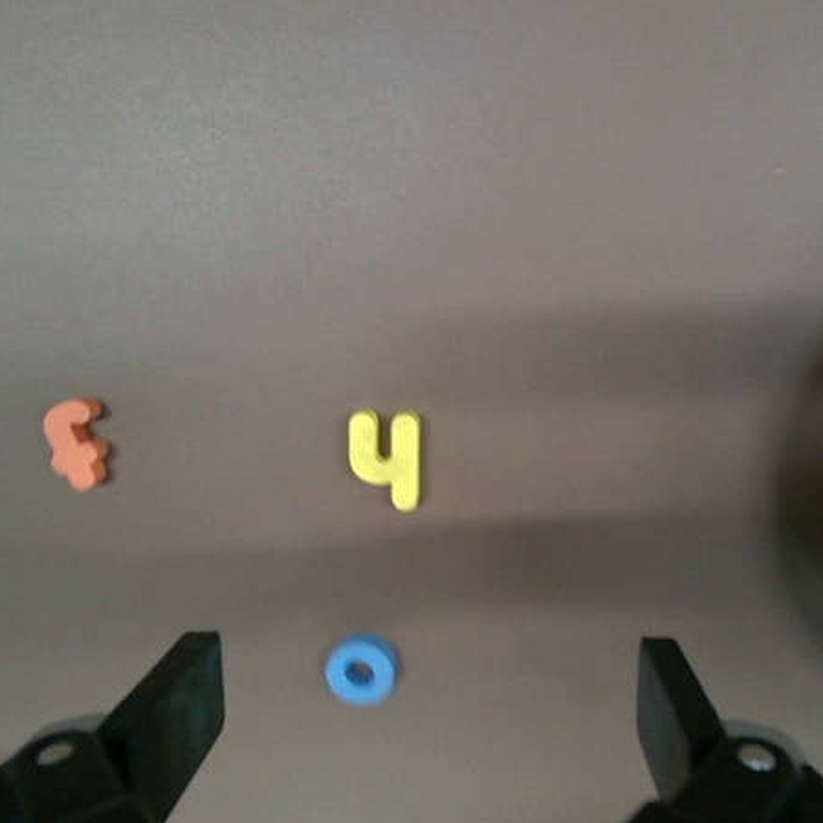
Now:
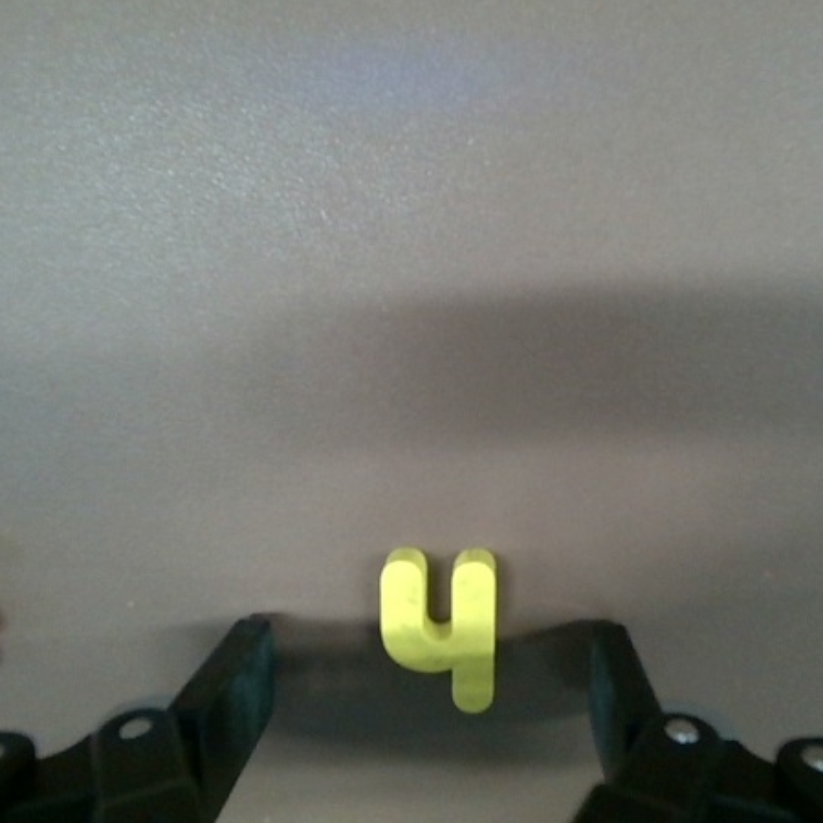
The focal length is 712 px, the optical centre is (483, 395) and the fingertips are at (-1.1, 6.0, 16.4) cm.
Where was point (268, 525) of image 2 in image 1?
[282, 394]
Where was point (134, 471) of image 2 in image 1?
[201, 362]
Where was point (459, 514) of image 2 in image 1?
[398, 390]
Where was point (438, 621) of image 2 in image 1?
[384, 454]
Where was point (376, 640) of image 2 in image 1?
[347, 464]
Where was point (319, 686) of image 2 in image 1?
[313, 494]
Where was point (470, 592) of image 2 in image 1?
[402, 434]
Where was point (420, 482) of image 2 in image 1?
[374, 369]
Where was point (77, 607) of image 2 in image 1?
[164, 445]
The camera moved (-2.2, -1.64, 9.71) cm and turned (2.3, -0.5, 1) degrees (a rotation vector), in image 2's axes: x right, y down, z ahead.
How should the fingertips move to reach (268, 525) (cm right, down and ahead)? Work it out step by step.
Same point in image 1: (282, 394)
Lens distortion: small
With the camera's turn undone = (282, 394) rotated by (-2.3, 0.5, -1) degrees = (289, 426)
Parallax in y = 426 - 525 = -99 px
Pixels from centre = 426 - 395 = 31 px
Depth = (focal length * move down - pixels from centre * move ahead) / parallax = (712 * (-1.64) - 31 * 9.71) / (-99) = (-1167.68 - 301.01) / (-99) = -1468.69 / (-99) = 14.8 cm
Right of the camera = (x - centre x) * depth / focal length = (268 - 483) * 14.8 / 712 = -4.5 cm
Down from the camera = (y - centre y) * depth / focal length = (525 - 395) * 14.8 / 712 = 2.7 cm
Offset = (right, down, depth) - fingertips = (-4.5, 2.7, 14.8) - (-1.1, 6.0, 16.4) = (-3.4, -3.3, -1.6) cm
Between the fingers? no
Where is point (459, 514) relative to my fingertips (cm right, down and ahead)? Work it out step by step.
Same point in image 1: (398, 390)
Lens distortion: small
With the camera's turn undone = (398, 390) rotated by (-2.3, 0.5, -1) degrees = (404, 420)
Parallax in y = 420 - 514 = -94 px
Pixels from centre = 420 - 395 = 25 px
Depth = (focal length * move down - pixels from centre * move ahead) / parallax = (712 * (-1.64) - 25 * 9.71) / (-94) = (-1167.68 - 242.75) / (-94) = -1410.43 / (-94) = 15.0 cm
Right of the camera = (x - centre x) * depth / focal length = (459 - 483) * 15.0 / 712 = -0.5 cm
Down from the camera = (y - centre y) * depth / focal length = (514 - 395) * 15.0 / 712 = 2.5 cm
Offset = (right, down, depth) - fingertips = (-0.5, 2.5, 15.0) - (-1.1, 6.0, 16.4) = (0.6, -3.5, -1.4) cm
Between the fingers? no
